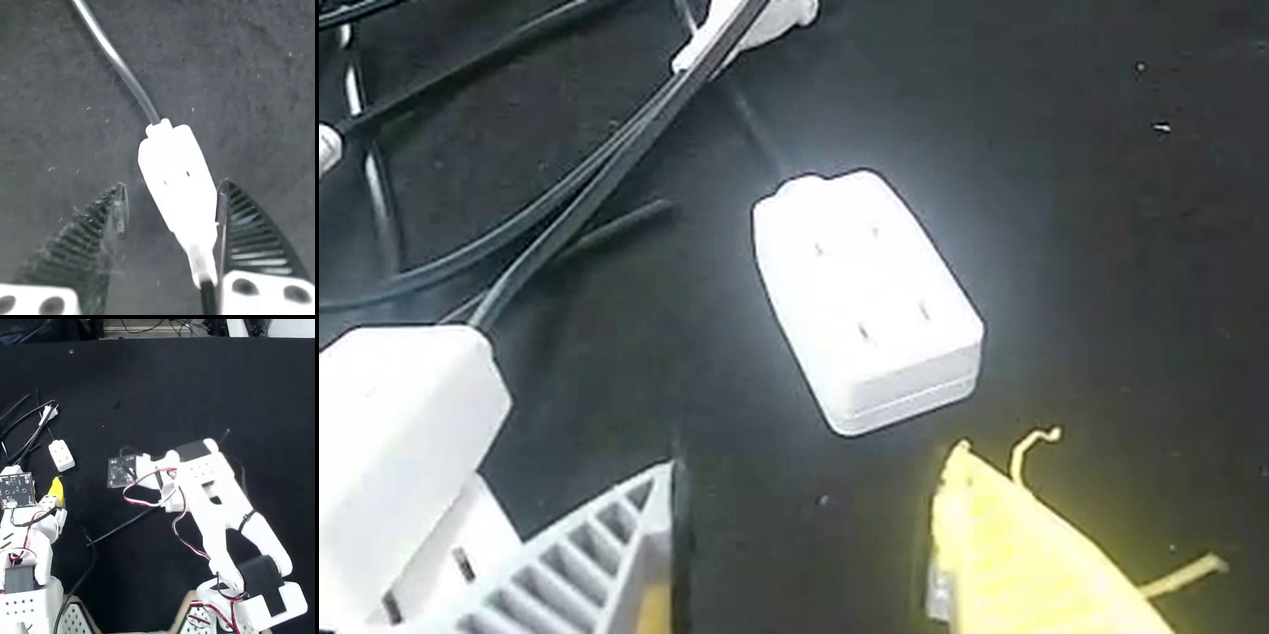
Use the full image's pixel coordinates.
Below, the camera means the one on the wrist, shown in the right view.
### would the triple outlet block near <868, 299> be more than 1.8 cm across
Yes.

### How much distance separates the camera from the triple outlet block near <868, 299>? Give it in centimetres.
20.5

